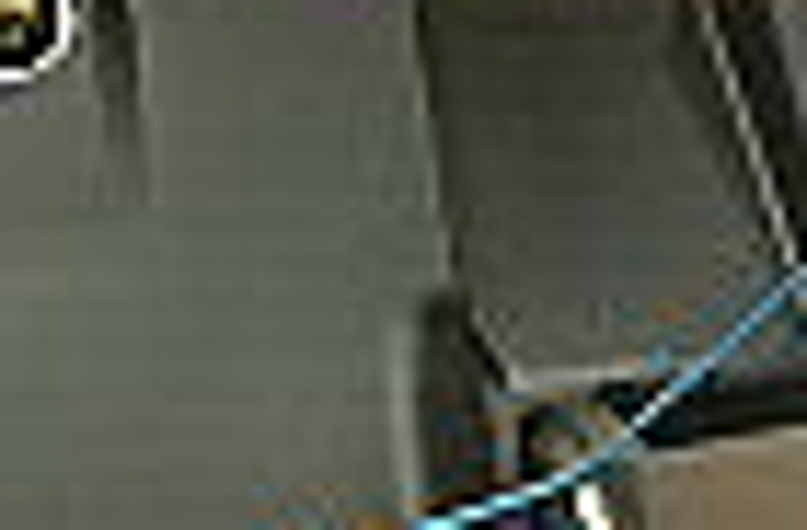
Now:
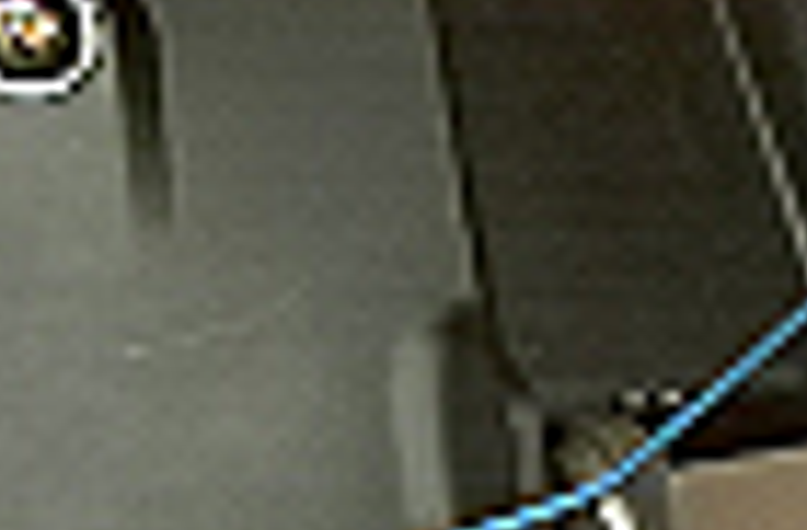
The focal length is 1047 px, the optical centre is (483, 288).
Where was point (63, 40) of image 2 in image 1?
[40, 26]
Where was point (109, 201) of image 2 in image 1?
[84, 189]
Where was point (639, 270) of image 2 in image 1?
[617, 258]
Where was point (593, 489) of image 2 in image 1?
[564, 478]
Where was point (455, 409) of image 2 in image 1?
[432, 396]
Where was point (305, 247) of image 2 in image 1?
[282, 235]
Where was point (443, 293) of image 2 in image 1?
[421, 282]
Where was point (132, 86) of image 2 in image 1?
[109, 74]
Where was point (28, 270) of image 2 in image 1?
[2, 258]
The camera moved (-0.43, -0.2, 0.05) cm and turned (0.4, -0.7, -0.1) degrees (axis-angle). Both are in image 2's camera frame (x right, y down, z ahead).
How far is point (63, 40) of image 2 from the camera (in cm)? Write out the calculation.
In image 1: (40, 26)
Lens distortion: small
Without the rotation = (40, 26) rotated by (-0.4, 0.7, 0.1) degrees = (56, 34)
Parallax in x = 56 - 63 = -7 px, too small to triangulate
Depth by eye ~ 42.3 cm
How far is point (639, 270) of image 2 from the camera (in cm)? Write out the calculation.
In image 1: (617, 258)
Lens distortion: small
Without the rotation = (617, 258) rotated by (-0.4, 0.7, 0.1) degrees = (630, 266)
Parallax in x = 630 - 639 = -9 px, too small to triangulate
Depth by eye ~ 50.0 cm
